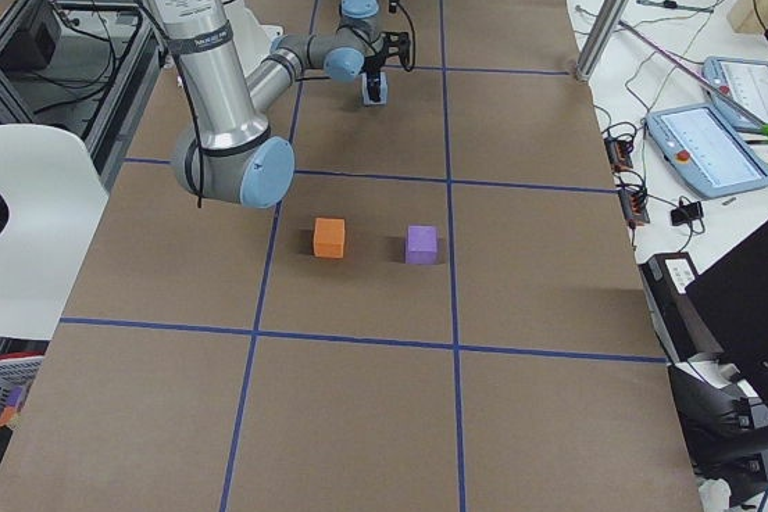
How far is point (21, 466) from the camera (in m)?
0.883
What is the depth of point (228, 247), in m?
1.126
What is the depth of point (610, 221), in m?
1.166
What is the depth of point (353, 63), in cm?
105.6
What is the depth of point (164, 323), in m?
1.028
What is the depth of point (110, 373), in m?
0.970
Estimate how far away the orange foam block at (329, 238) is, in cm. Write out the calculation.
Edges: (329, 218), (329, 257)
Actual span ≈ 8.6 cm
Span in pixels = 257 - 218 = 39 px
Focal length ≈ 510 px
Depth = focal length * actual span / span in pixels = 510 * 8.6 / 39 = 112.5 cm
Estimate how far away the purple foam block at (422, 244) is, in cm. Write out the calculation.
Edges: (422, 224), (422, 264)
Actual span ≈ 8.7 cm
Span in pixels = 264 - 224 = 40 px
Depth = focal length * actual span / span in pixels = 510 * 8.7 / 40 = 110.9 cm
